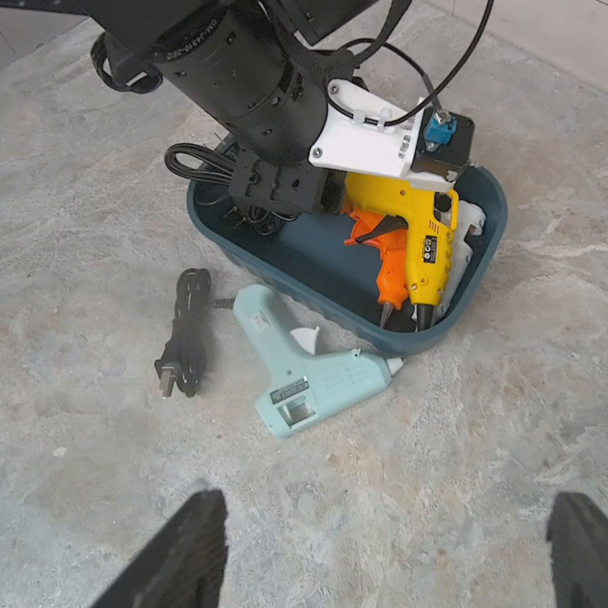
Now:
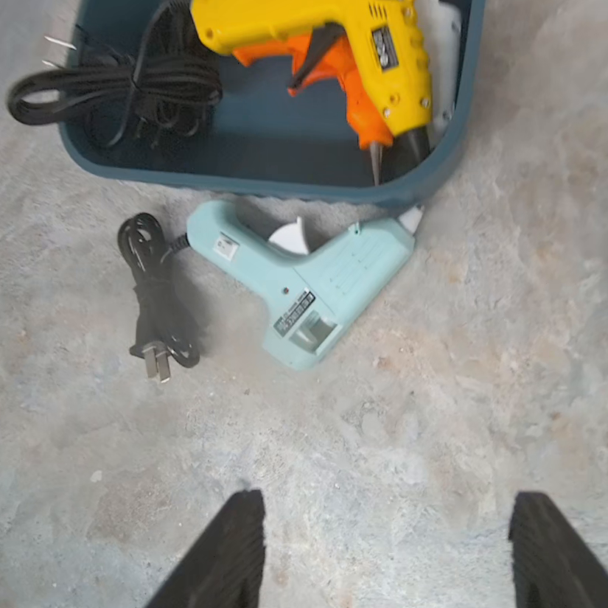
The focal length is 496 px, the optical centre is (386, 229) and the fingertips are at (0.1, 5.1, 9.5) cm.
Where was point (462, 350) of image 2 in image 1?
[393, 475]
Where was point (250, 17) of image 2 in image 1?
[354, 189]
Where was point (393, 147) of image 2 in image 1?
[399, 311]
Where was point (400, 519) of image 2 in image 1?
[298, 588]
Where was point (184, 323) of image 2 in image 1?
[200, 361]
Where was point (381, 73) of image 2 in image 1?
[421, 262]
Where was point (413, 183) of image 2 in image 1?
[407, 341]
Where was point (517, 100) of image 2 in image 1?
[488, 321]
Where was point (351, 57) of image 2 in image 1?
[402, 243]
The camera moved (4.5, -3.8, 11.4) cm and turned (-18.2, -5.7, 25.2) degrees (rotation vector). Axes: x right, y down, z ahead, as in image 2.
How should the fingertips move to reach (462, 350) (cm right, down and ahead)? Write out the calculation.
In image 1: (393, 475)
Lens distortion: small, but non-square pixels can throw off triangulation
Depth by eye ≈ 27.3 cm
Right of the camera ≈ 4.2 cm
Down from the camera ≈ 6.2 cm
Offset = (right, down, depth) - fingertips = (4.2, 6.2, 27.3) - (0.1, 5.1, 9.5) = (4.1, 1.1, 17.8) cm
Would the fingertips close on that exact spot? no
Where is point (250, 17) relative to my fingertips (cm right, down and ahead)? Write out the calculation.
In image 1: (354, 189)
Lens distortion: small
Without the rotation = (354, 189) rotated by (18.2, 5.7, -25.2) degrees = (351, 34)
Disparity in x = 351 - 250 = 101 px
Pixels from centre = 351 - 386 = -35 px
Depth = (focal length · move right - pixels from centre · move ahead) / disparity = (496 · 4.5 - (-35) · 11.4) / 101 = (2232 - (-399)) / 101 = 2631 / 101 = 26.0 cm
Right of the camera ≈ -7.1 cm
Down from the camera ≈ -10.4 cm
Offset = (right, down, depth) - fingertips = (-7.1, -10.4, 26.0) - (0.1, 5.1, 9.5) = (-7.2, -15.5, 16.5) cm
Would the fingertips close on that exact spot? no
